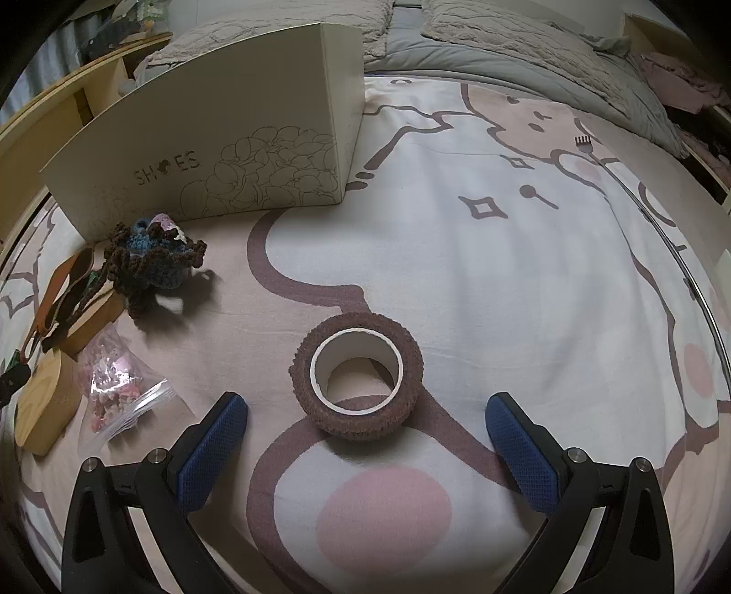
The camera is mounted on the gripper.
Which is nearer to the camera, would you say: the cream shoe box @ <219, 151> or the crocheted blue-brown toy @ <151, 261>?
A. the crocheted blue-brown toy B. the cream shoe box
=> A.
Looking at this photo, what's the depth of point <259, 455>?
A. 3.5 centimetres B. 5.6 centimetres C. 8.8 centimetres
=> C.
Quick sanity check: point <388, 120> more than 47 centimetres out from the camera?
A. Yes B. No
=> B.
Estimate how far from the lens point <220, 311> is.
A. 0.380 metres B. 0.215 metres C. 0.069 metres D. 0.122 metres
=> D.
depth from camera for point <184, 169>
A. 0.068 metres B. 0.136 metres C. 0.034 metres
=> B.
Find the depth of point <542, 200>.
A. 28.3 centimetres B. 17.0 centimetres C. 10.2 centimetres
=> B.
